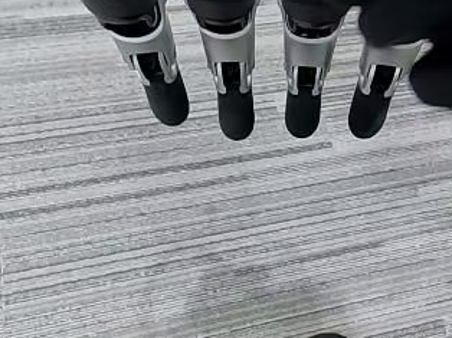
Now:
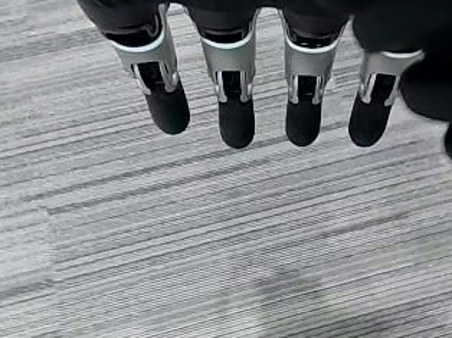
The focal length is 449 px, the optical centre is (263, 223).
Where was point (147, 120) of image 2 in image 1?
[119, 122]
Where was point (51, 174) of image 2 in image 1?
[5, 174]
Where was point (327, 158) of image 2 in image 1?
[305, 181]
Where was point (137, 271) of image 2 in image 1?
[97, 287]
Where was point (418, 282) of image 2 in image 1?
[389, 314]
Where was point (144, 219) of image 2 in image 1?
[109, 231]
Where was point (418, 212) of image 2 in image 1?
[392, 242]
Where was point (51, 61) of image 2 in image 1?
[13, 48]
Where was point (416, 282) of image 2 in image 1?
[388, 314]
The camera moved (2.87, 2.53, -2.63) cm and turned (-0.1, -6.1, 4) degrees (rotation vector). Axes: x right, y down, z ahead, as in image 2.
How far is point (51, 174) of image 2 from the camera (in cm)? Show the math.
Same point in image 1: (5, 174)
Lens distortion: small
With the camera's turn undone = (5, 174) rotated by (0.1, 6.1, -4) degrees = (62, 191)
Parallax in y = 191 − 174 = 17 px
Pixels from centre = 191 − 223 = -32 px
Depth = (focal length × move down − pixels from centre × move ahead) ÷ parallax = (449 × 2.53 − (-32) × (-2.63)) ÷ 17 = (1135.97 − 84.16) ÷ 17 = 1051.81 ÷ 17 = 61.9 cm
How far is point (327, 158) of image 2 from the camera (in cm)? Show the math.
Same point in image 1: (305, 181)
Lens distortion: small
With the camera's turn undone = (305, 181) rotated by (0.1, 6.1, -4) degrees = (351, 175)
Parallax in x = 351 − 327 = 24 px
Pixels from centre = 351 − 263 = 88 px
Depth = (focal length × move right − pixels from centre × move ahead) ÷ parallax = (449 × 2.87 − 88 × (-2.63)) ÷ 24 = (1288.63 − (-231.44)) ÷ 24 = 1520.07 ÷ 24 = 63.3 cm
